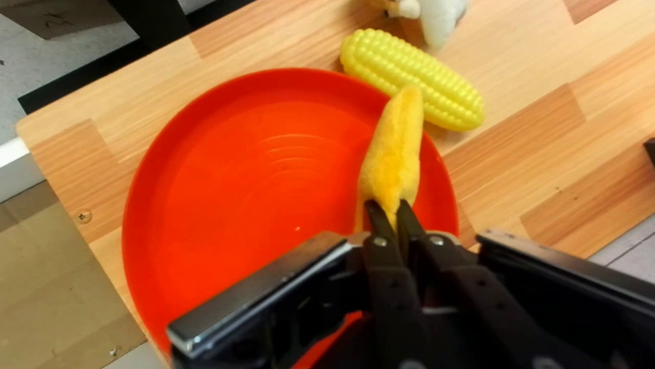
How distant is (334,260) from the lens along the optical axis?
0.384ft

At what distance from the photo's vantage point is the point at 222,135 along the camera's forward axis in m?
0.21

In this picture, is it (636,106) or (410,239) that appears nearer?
(410,239)

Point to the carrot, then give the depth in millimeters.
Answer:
[393,149], 170 millimeters

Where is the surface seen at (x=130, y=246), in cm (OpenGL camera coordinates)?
(-10.3, -3.2, -19.7)

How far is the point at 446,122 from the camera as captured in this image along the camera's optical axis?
0.681 ft

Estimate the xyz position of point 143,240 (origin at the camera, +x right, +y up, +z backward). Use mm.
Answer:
(-99, -29, -202)

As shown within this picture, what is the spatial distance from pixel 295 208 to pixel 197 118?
73 mm

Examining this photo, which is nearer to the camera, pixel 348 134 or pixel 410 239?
pixel 410 239

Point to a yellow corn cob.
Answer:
[410,77]

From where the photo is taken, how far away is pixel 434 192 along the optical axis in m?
0.22

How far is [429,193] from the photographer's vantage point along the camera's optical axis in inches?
8.71

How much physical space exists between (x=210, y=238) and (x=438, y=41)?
0.17 metres

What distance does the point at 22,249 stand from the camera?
0.28m

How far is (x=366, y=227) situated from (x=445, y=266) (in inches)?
2.17

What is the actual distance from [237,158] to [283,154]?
2.6cm

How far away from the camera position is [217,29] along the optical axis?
21.4 cm

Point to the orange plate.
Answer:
(241,169)

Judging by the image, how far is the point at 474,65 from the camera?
0.23 metres

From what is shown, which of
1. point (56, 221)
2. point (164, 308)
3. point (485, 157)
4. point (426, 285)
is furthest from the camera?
point (56, 221)
